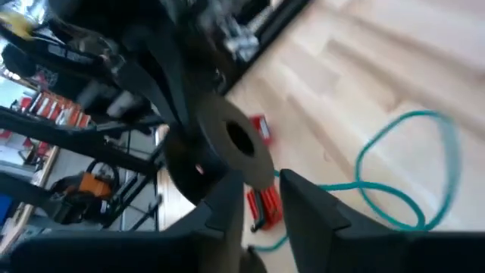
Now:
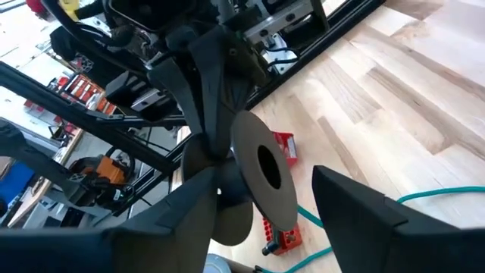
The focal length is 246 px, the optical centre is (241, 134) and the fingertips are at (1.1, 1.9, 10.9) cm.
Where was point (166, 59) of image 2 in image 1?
[129, 62]
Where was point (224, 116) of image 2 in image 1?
[190, 100]
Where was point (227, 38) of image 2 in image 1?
[180, 30]
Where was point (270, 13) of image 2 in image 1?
[217, 0]
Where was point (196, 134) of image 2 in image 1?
[172, 125]
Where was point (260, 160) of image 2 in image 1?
[229, 132]
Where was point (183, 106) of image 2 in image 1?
[155, 102]
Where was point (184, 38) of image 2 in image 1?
[139, 37]
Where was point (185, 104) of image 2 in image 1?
[155, 99]
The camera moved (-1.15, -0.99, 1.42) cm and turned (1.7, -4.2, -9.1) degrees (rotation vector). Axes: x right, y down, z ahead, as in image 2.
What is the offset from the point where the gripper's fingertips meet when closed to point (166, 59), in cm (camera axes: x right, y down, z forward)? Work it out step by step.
Match in image 1: (129, 62)
Lens distortion: small
Without the rotation = (129, 62) rotated by (-1.7, 4.2, 9.1) degrees = (163, 57)
Shift in x = 163 - 166 = -3 px, too small to triangulate
Depth by eye ~ 17.2 cm
Right of the camera = (x - centre x) * depth / focal length = (166 - 241) * 17.2 / 246 = -5.2 cm
Down from the camera = (y - centre y) * depth / focal length = (59 - 134) * 17.2 / 246 = -5.2 cm
From the fingertips = (right, down, depth) - fingertips = (-5.2, -5.2, 17.2) - (1.1, 1.9, 10.9) = (-6.3, -7.1, 6.3) cm
Between the fingers? no
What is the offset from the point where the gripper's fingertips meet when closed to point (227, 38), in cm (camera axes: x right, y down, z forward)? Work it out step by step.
Match in image 1: (180, 30)
Lens distortion: small, but the shift is too small to rely on once the turn is undone
Depth by eye ~ 15.8 cm
Right of the camera = (x - centre x) * depth / focal length = (227 - 241) * 15.8 / 246 = -0.9 cm
Down from the camera = (y - centre y) * depth / focal length = (38 - 134) * 15.8 / 246 = -6.2 cm
From the fingertips = (right, down, depth) - fingertips = (-0.9, -6.2, 15.8) - (1.1, 1.9, 10.9) = (-2.0, -8.1, 4.9) cm
Between the fingers? no
